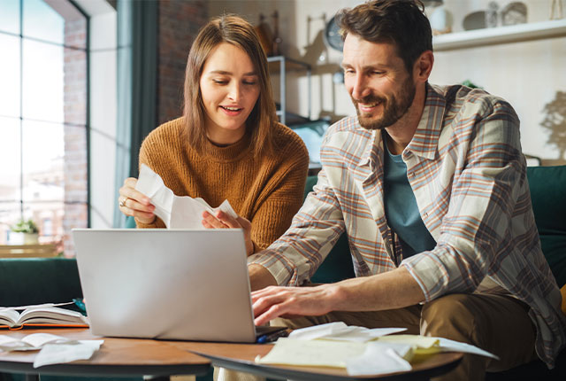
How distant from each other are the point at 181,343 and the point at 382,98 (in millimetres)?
768

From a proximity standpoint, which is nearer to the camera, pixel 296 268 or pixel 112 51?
pixel 296 268

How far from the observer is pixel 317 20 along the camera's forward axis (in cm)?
510

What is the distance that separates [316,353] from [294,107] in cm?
442

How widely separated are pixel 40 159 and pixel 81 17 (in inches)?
44.7

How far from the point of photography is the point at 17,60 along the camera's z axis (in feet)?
14.2

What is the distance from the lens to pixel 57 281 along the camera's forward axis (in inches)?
85.7

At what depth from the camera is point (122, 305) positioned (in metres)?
1.07

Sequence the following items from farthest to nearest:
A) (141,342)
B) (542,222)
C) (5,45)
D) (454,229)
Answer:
(5,45) > (542,222) > (454,229) > (141,342)

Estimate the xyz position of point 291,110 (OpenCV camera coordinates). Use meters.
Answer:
(0.07, -0.66, 5.25)

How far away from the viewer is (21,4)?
4.36 meters

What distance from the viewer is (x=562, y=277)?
1888 mm

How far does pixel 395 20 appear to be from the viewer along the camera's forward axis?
1510 mm

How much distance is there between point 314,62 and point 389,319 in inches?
149

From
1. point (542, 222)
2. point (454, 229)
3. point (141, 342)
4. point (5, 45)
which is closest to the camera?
point (141, 342)

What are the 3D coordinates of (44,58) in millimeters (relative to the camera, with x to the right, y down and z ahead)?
(-1706, -940, 4559)

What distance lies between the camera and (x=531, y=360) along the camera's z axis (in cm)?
148

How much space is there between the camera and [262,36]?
196 inches

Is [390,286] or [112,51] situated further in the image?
[112,51]

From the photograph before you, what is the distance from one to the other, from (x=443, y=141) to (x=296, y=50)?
385 cm

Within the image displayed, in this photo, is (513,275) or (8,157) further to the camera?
(8,157)

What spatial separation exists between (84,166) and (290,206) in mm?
3163

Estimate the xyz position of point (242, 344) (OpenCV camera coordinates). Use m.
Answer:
(-0.07, 0.25, 1.03)
